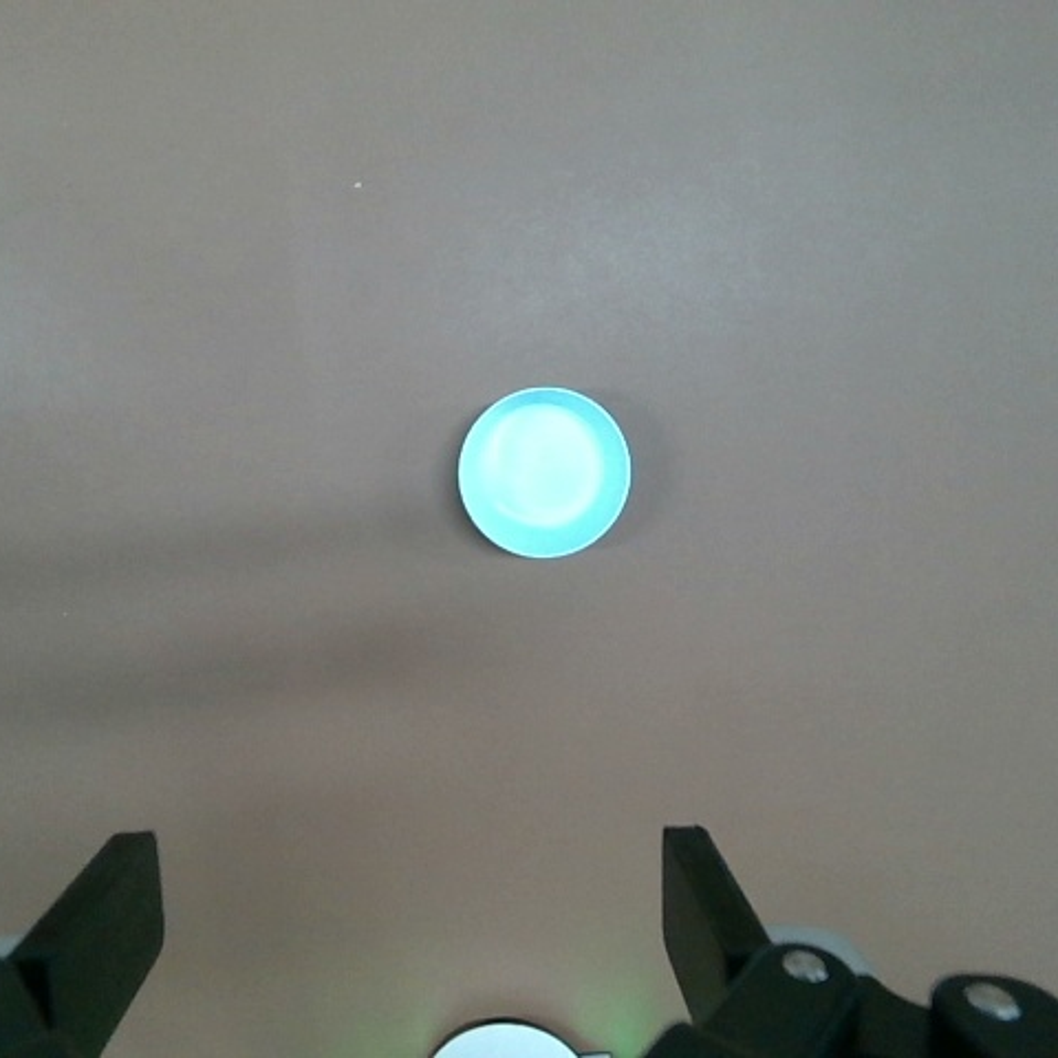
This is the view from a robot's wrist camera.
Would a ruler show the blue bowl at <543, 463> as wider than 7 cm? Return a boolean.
True
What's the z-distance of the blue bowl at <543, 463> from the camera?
24.7 in.
